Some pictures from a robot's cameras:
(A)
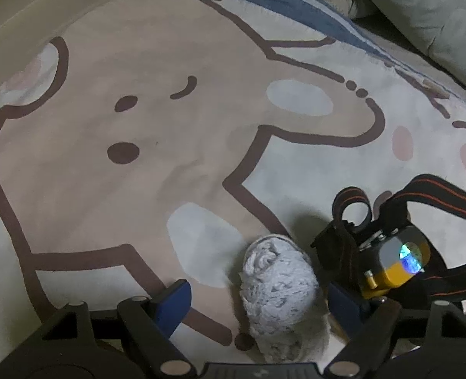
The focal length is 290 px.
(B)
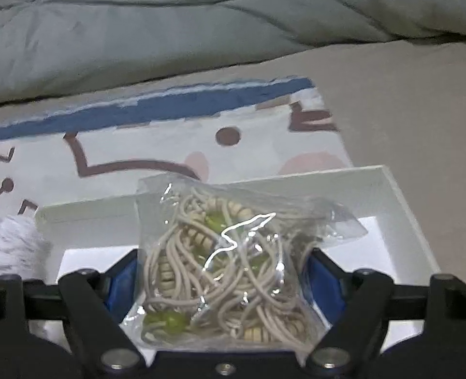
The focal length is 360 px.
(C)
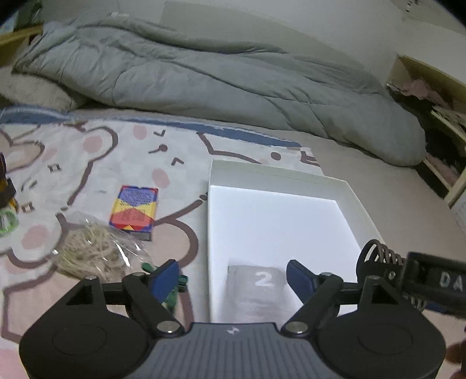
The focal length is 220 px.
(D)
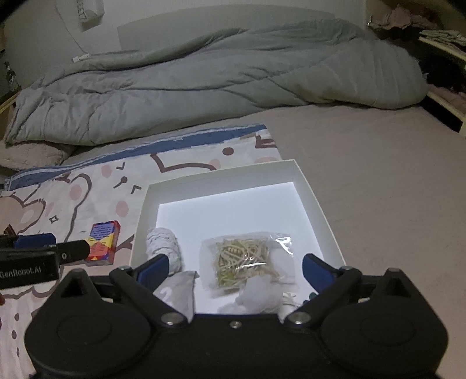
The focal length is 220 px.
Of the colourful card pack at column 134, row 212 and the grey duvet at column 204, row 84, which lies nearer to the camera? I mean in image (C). colourful card pack
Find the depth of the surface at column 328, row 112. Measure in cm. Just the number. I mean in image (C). 64.9
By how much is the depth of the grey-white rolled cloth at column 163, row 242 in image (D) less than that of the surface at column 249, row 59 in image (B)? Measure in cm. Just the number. 22.7
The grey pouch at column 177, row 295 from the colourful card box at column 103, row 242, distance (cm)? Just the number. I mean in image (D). 18.2
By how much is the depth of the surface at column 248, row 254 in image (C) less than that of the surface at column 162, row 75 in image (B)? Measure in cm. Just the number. 23.6
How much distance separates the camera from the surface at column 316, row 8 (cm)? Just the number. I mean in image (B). 49.6
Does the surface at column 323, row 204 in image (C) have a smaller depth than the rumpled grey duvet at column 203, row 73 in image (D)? yes
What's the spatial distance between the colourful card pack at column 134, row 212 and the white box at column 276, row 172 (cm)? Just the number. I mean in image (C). 23.9
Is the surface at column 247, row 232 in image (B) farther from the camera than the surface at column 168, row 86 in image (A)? no
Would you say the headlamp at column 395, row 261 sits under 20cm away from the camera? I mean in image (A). yes
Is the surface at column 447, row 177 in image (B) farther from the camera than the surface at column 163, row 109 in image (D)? no
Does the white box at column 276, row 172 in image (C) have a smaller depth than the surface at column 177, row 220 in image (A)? no
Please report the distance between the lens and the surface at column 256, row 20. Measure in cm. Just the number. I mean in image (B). 50.2
